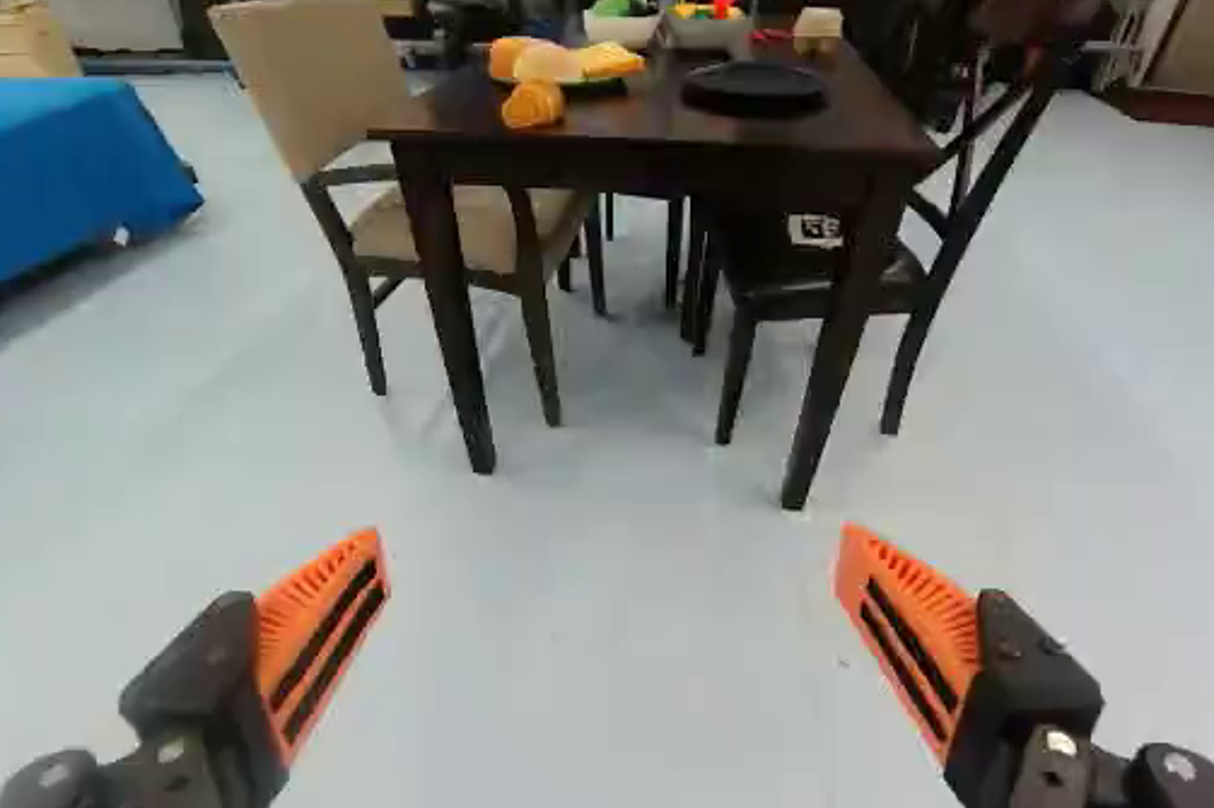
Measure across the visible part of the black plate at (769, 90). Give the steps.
Real size ≈ 23.5 cm
Edge pixels: (681, 90), (826, 90)
Size in the image = 826 - 681 = 145 px
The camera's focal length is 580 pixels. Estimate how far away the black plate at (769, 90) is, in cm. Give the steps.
Distance = focal length * real size / size in the image = 580 * 23.5 / 145 = 94.0 cm
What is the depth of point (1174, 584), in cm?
109.7
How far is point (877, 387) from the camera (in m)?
1.532
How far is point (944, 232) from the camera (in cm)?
108.4
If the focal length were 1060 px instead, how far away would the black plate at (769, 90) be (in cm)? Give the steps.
Distance = focal length * real size / size in the image = 1060 * 23.5 / 145 = 171.8 cm
